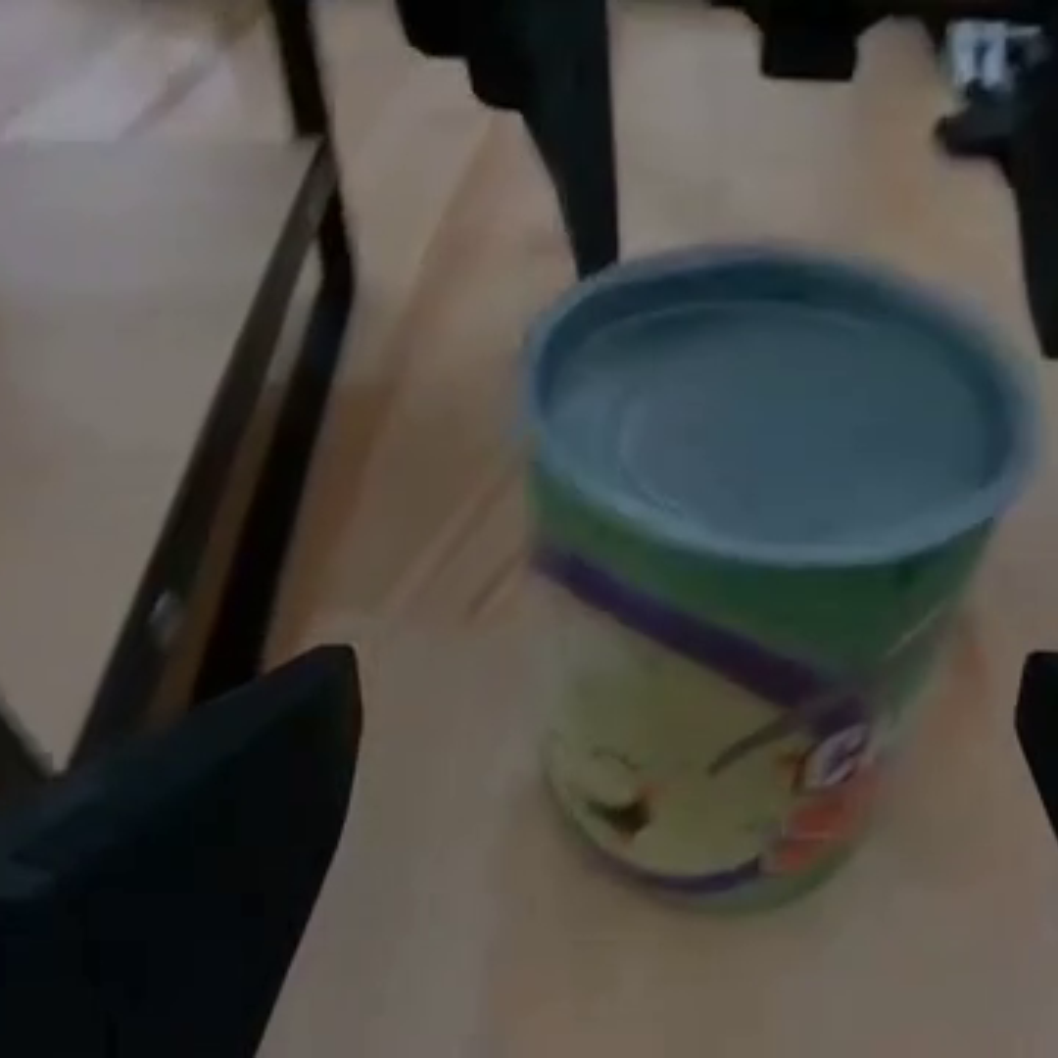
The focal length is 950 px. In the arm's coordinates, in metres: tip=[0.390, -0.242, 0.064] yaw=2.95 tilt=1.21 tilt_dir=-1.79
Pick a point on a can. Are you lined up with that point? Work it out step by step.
Can: at (783, 409)
Going straight down, the gripper lands at: (658, 965)
Error right in the image: about 0.009 m
Error up in the image: about 0.036 m
Image right, in the arm's axes = (cos(yaw), sin(yaw)) = (cos(2.95), sin(2.95)) = (-0.982, 0.190)
Image up, in the arm's axes = (-sin(yaw), cos(yaw)) = (-0.190, -0.982)
Move = error right * image right + error up * image up = 0.009 * (-0.982, 0.190) + 0.036 * (-0.190, -0.982) = (-0.016, -0.034) m
New position = tip + move = (0.390, -0.242) + (-0.016, -0.034) = (0.374, -0.276) m
Distance to move = sqrt((-0.016)^2 + (-0.034)^2) = 0.038 m
Lined up (within 0.02 m)? 0.038 >= 0.02, so no
